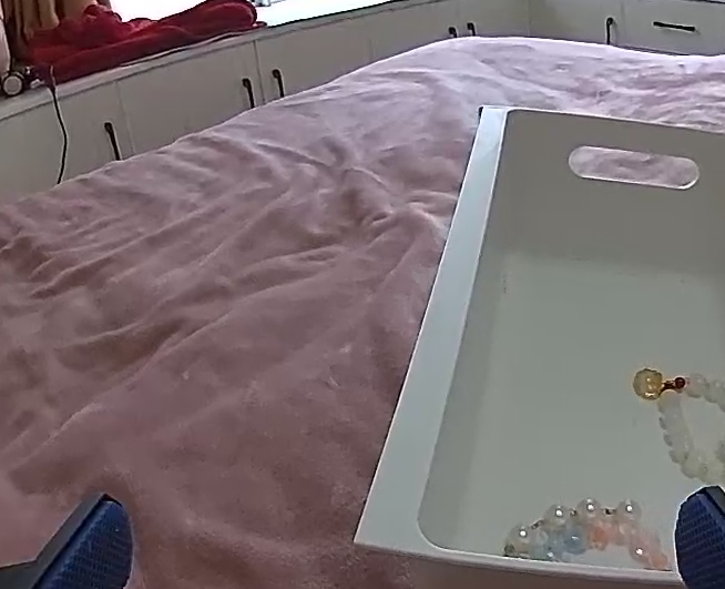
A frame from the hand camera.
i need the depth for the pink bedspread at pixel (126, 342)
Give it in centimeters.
Seen from the camera, the pink bedspread at pixel (126, 342) lies at a depth of 48.4 centimeters.

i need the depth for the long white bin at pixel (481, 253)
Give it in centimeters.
Seen from the camera, the long white bin at pixel (481, 253) lies at a depth of 26.8 centimeters.

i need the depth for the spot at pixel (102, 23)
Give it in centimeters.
Seen from the camera, the spot at pixel (102, 23) lies at a depth of 140.6 centimeters.

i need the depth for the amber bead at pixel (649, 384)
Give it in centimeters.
Seen from the camera, the amber bead at pixel (649, 384) lies at a depth of 33.1 centimeters.

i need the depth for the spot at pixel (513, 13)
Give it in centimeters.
Seen from the camera, the spot at pixel (513, 13) lies at a depth of 204.6 centimeters.

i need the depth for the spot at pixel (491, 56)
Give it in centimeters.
Seen from the camera, the spot at pixel (491, 56) lies at a depth of 105.2 centimeters.

